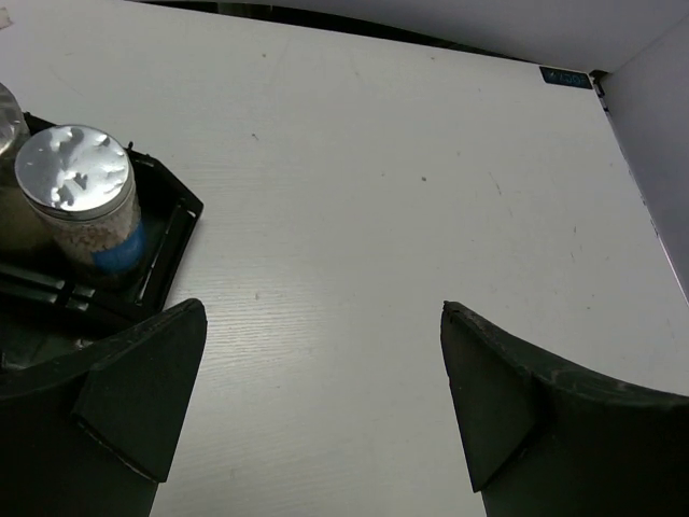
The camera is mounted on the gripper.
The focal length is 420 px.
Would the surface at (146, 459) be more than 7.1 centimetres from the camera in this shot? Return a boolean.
True
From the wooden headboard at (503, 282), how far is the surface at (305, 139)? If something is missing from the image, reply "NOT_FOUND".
NOT_FOUND
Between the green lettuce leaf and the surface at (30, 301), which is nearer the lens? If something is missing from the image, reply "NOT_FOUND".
NOT_FOUND
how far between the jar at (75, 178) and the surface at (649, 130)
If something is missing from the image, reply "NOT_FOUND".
82.6 centimetres
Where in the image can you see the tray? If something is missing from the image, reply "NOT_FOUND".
(172, 215)
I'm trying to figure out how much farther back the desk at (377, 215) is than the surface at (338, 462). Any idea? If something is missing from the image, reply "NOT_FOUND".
10.1 centimetres
